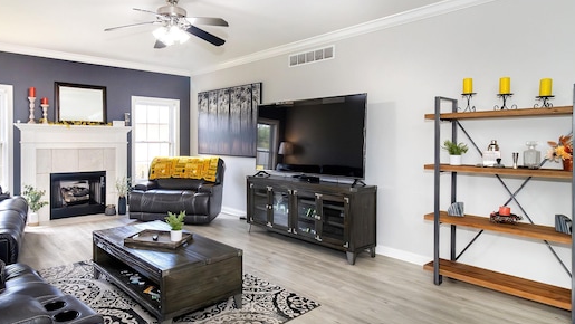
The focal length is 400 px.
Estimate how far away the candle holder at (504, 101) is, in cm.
356.8
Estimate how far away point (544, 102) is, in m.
3.289
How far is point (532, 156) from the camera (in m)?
3.181
